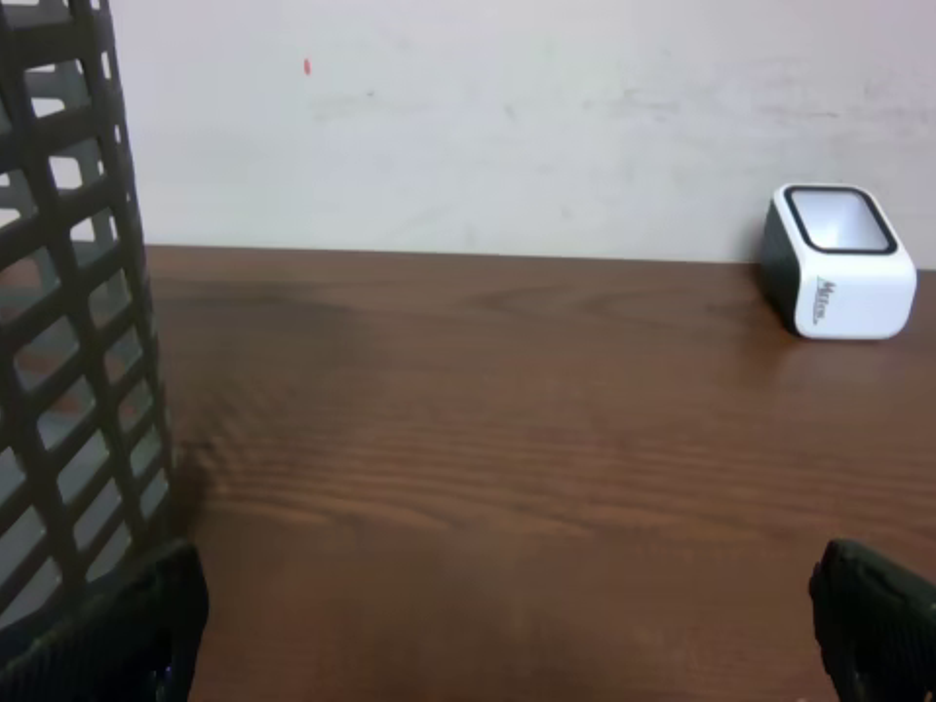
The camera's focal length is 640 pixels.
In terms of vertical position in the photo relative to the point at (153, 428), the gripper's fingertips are further down.
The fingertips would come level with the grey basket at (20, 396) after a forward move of 3.3 inches.
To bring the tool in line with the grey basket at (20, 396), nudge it left.
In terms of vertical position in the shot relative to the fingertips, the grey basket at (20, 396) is further up.
